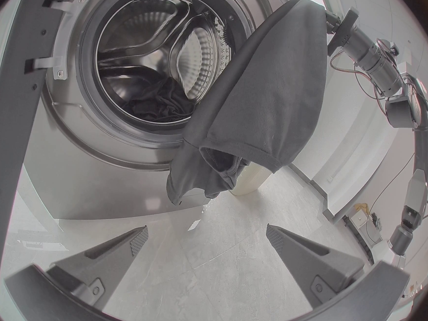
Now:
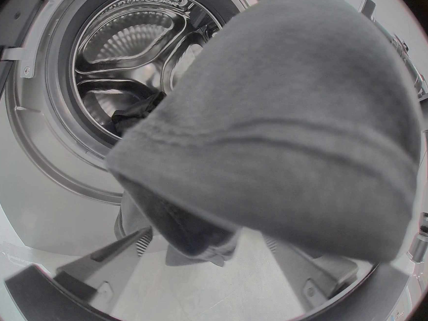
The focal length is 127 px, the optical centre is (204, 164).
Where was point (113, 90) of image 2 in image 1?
[124, 76]
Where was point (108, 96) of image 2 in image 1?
[118, 80]
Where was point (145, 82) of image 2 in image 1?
[154, 67]
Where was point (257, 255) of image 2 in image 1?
[253, 221]
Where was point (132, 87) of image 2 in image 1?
[141, 72]
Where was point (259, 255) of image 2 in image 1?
[254, 221]
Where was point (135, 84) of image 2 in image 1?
[144, 69]
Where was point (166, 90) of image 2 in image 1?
[173, 73]
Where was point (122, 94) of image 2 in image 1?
[132, 79]
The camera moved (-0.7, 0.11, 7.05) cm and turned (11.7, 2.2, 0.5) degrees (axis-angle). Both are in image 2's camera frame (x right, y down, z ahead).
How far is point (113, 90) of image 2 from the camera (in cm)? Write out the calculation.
Same point in image 1: (124, 76)
Lens distortion: too large to triangulate
Depth by eye ≈ 30.5 cm
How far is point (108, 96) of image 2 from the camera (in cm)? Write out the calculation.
Same point in image 1: (118, 80)
Lens distortion: too large to triangulate
Depth by eye ≈ 30.5 cm
